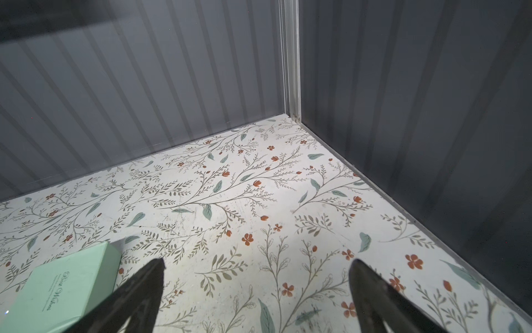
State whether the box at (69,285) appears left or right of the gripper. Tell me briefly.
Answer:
Hmm, left.
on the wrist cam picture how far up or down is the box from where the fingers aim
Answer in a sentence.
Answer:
Move 125 mm down.
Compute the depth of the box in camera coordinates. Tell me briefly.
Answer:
Close to 214 mm.
